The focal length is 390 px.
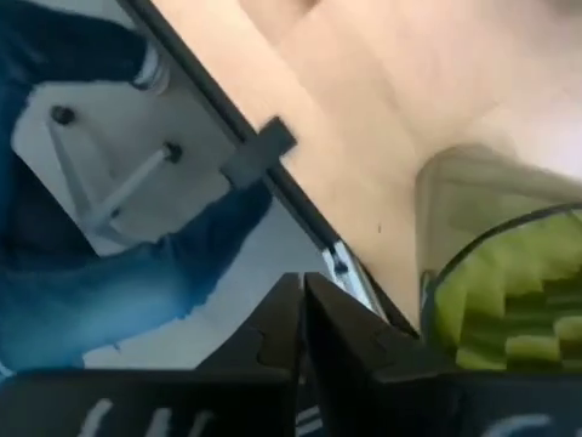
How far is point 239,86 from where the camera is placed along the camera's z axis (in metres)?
0.267

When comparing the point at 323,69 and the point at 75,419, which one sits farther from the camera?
the point at 323,69

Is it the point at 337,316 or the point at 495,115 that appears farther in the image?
the point at 495,115

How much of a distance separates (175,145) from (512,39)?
2.817 feet

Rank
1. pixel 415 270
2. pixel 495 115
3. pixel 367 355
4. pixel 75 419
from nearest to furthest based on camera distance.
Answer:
pixel 75 419 < pixel 367 355 < pixel 495 115 < pixel 415 270

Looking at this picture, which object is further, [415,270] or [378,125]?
[415,270]

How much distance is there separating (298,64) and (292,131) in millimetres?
43

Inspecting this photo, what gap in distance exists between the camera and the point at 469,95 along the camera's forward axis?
24.7 cm

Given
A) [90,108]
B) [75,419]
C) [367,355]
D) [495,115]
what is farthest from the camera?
[90,108]

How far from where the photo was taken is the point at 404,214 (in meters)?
0.281

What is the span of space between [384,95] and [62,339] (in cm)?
60.1

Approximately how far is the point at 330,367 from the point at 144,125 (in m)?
1.012

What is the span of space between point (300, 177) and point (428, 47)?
0.113m

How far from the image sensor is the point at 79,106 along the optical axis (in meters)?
1.011

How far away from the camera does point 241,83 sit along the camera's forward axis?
0.266 m

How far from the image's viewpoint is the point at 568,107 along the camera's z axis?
9.53 inches

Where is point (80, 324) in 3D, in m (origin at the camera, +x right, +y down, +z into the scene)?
(-0.329, 0.166, 0.585)

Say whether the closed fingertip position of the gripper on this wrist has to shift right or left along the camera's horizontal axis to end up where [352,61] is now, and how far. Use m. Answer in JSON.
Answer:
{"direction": "right", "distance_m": 0.036}

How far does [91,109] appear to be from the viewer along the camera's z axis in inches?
39.54

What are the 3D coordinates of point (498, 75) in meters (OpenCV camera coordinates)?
(0.122, -0.084, 0.241)

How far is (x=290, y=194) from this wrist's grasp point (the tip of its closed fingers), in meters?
0.183

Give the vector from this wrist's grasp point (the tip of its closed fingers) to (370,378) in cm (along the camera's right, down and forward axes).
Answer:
(1.0, 0.4, -5.1)

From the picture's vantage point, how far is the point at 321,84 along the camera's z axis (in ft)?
0.847

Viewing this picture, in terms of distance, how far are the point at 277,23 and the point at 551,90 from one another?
0.550ft

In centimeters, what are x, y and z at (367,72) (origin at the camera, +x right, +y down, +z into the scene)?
(4.8, -9.2, 25.1)

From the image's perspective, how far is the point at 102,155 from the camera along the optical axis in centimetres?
103.9

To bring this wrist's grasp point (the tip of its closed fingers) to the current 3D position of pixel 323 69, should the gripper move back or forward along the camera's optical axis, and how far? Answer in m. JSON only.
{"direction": "forward", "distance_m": 0.145}
